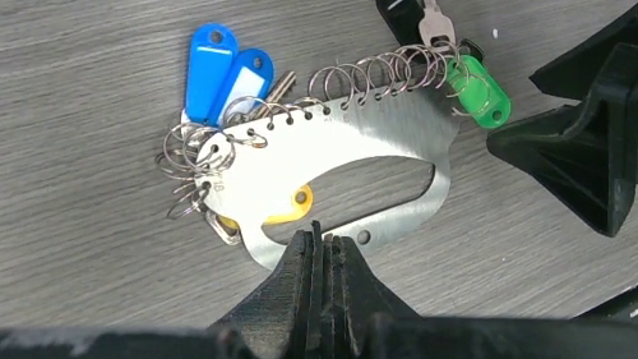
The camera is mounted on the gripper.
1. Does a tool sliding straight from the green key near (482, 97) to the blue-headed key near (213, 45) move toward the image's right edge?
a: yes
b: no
b
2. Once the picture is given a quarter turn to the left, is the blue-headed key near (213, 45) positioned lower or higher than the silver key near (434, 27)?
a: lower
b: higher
a
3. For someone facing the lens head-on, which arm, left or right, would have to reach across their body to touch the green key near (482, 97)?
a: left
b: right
b
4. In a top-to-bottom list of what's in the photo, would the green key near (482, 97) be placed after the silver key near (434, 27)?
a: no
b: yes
b
